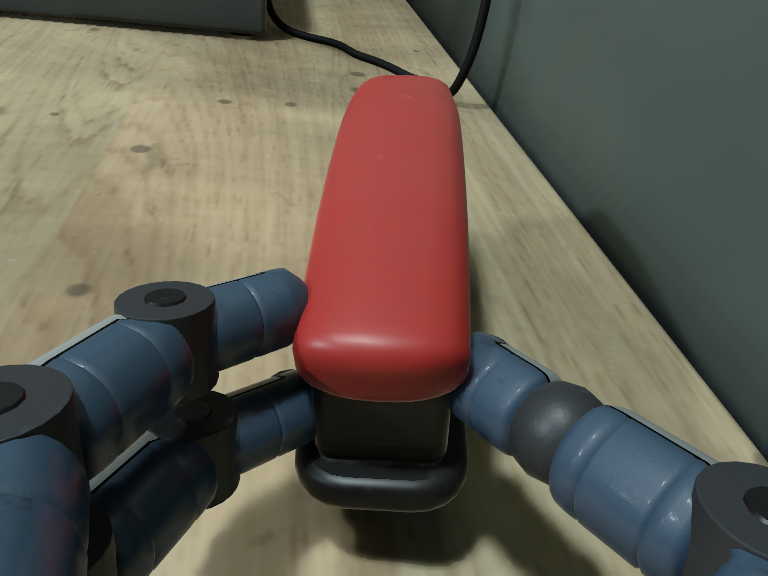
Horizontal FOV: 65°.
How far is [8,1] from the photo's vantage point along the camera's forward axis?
432mm

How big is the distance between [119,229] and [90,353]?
165 mm

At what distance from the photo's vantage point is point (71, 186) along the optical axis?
25.3 centimetres

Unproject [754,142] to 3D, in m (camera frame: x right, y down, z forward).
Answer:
(0.117, -0.046, 0.188)

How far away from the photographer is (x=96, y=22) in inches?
17.98

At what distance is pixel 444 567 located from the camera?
13.6 cm

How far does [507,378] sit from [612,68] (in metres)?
0.21

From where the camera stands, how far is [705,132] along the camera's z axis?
0.688 ft

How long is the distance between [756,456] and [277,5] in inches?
22.11

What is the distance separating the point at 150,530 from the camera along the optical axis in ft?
0.29

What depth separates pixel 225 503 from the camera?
0.14 m

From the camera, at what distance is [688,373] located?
0.20 metres

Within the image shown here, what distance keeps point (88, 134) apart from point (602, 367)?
0.26 meters

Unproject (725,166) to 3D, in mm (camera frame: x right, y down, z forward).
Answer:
(114, -41, 200)

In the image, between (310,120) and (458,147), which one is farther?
(310,120)

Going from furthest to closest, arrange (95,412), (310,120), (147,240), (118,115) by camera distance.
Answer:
1. (310,120)
2. (118,115)
3. (147,240)
4. (95,412)

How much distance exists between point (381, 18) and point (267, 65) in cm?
21.7

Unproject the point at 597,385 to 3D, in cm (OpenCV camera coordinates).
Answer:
(6.9, 3.2, 19.3)

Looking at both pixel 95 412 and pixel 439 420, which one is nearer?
pixel 95 412

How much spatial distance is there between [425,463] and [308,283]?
0.04 m

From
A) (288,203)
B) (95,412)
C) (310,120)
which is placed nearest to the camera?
(95,412)

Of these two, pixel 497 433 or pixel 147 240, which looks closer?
pixel 497 433

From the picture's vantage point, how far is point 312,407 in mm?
121
